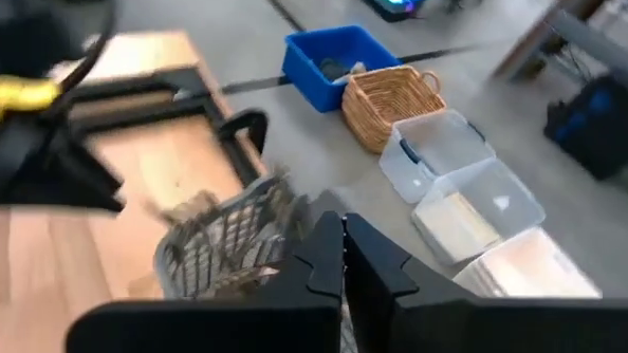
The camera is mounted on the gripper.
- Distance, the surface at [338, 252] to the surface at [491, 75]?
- 2.92 m
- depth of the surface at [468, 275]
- 1.21 m
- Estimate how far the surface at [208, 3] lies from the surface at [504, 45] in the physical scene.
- 2.48 m
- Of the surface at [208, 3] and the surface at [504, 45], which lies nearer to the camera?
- the surface at [208, 3]
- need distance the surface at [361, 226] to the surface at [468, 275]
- 1.28 m
